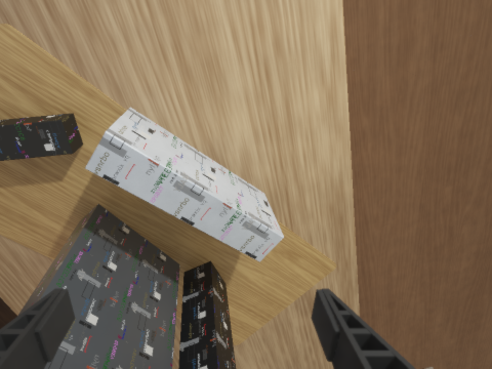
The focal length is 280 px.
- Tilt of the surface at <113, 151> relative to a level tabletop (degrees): 0 deg
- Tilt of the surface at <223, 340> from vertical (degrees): 0 deg
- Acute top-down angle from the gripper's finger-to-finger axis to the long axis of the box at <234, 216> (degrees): 35 deg
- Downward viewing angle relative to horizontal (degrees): 61 deg
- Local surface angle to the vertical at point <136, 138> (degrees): 0 deg
